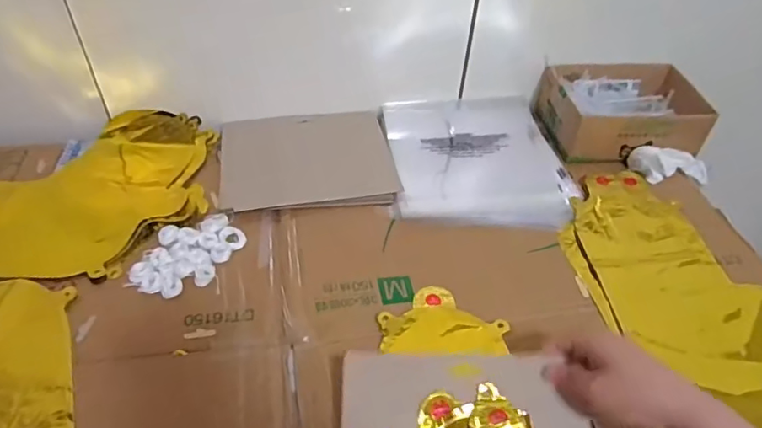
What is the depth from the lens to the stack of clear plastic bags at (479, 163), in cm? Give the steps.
Edges: (397, 195), (580, 195)
Physical span parallel to the image plane ~ 23.0 cm
Apparent span = 580 - 397 = 183 px
Focal length ~ 550 px
Distance = focal length * physical span / apparent span = 550 * 23.0 / 183 = 69.1 cm
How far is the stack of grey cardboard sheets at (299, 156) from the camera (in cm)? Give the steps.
Edges: (219, 175), (394, 161)
Physical span parallel to the image plane ~ 21.3 cm
Apparent span = sqrt((394 - 219)**2 + (175 - 161)**2) = 176 px
Distance = focal length * physical span / apparent span = 550 * 21.3 / 176 = 66.6 cm
